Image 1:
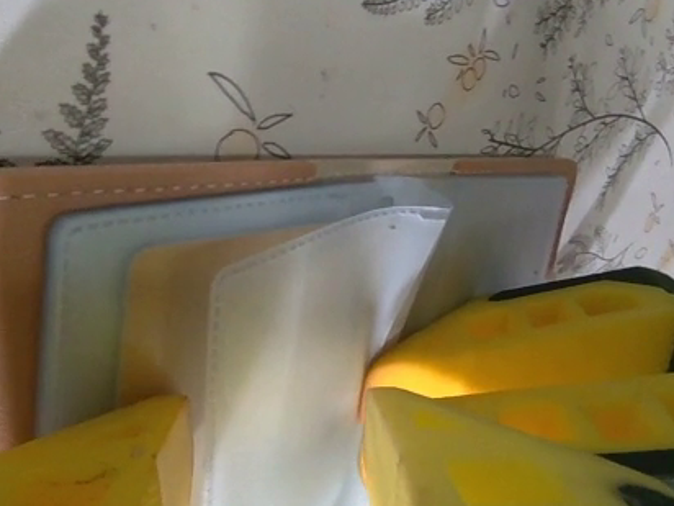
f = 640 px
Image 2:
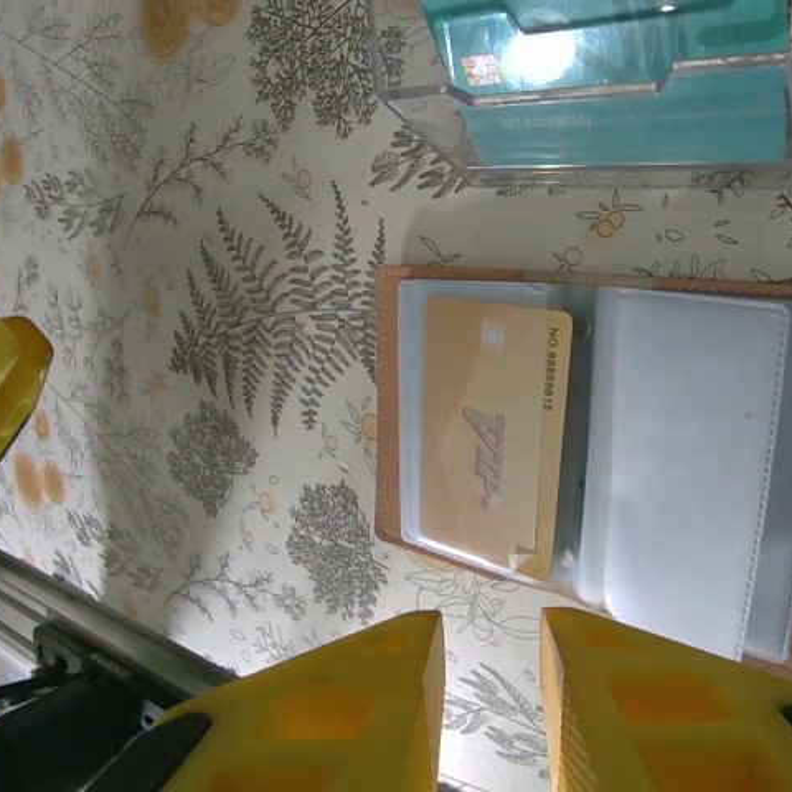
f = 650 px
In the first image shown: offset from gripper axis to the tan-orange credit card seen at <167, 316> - 16 millimeters left and 15 millimeters up
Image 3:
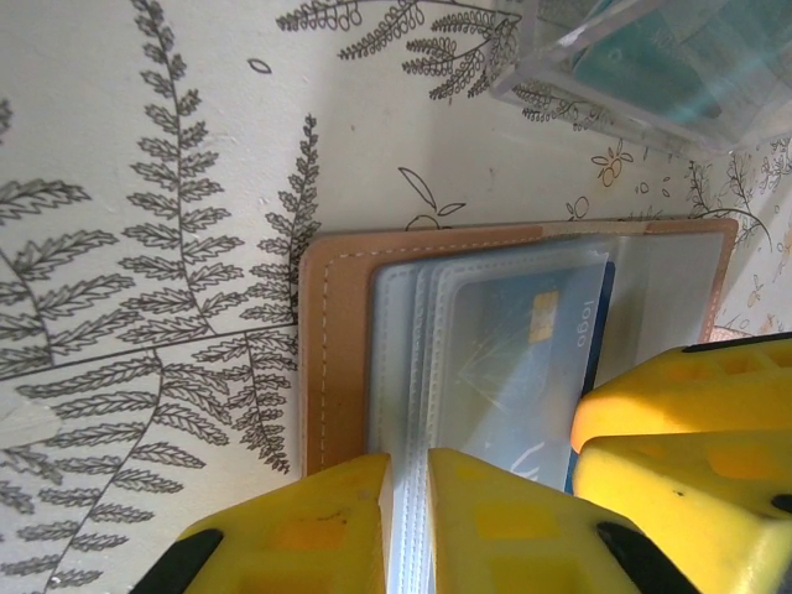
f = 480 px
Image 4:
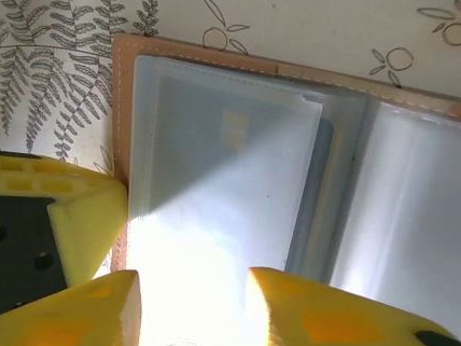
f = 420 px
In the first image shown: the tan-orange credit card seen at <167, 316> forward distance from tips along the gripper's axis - 5 millimeters
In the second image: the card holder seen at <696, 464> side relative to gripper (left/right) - Right
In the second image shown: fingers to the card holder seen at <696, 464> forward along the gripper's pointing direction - 77 millimeters
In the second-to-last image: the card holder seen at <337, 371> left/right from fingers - 13 millimeters left
